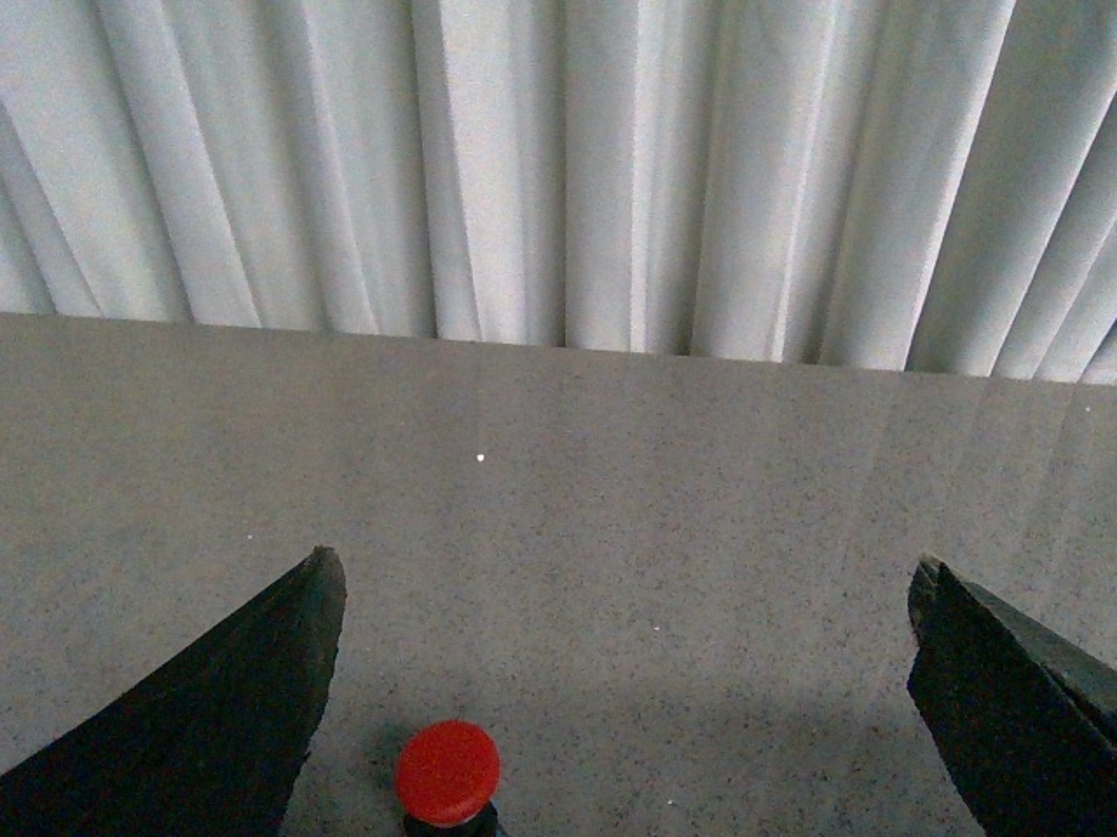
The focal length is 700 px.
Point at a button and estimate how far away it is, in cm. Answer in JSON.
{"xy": [445, 771], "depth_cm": 24.7}
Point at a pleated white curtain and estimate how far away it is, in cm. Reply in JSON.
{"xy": [559, 173], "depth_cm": 63.1}
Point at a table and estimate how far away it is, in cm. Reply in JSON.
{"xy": [700, 487], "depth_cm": 51.9}
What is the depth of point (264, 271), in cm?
71.0
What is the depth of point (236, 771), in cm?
7.4
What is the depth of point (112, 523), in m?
0.484
